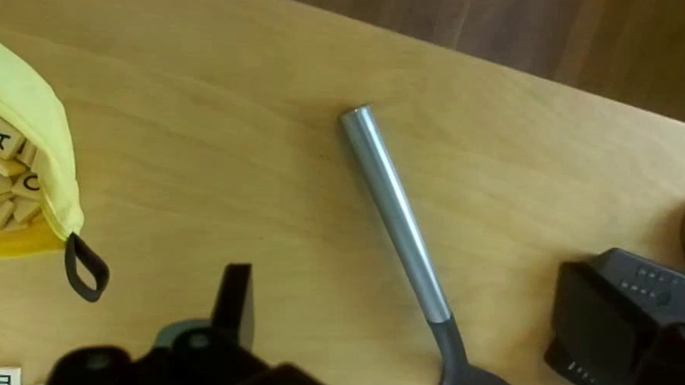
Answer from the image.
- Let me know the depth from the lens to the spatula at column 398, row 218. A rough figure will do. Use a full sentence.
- The spatula at column 398, row 218 lies at roughly 15 inches from the camera.
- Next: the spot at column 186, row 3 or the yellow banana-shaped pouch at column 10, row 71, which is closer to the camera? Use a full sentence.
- From the camera's viewpoint, the closer of the spot at column 186, row 3 and the yellow banana-shaped pouch at column 10, row 71 is the yellow banana-shaped pouch at column 10, row 71.
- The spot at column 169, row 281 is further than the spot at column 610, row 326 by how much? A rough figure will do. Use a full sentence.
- Measured from the camera, the spot at column 169, row 281 sits behind the spot at column 610, row 326 by 9 inches.
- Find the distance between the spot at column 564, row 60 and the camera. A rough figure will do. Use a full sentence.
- The camera depth at the spot at column 564, row 60 is 50 inches.
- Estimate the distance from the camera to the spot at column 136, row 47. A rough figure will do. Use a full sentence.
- The camera sees the spot at column 136, row 47 at a depth of 13 inches.
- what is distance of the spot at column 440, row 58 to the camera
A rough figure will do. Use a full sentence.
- The camera is separated from the spot at column 440, row 58 by 15 inches.
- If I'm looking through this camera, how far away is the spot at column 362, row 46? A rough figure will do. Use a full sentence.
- The spot at column 362, row 46 is at a depth of 14 inches.
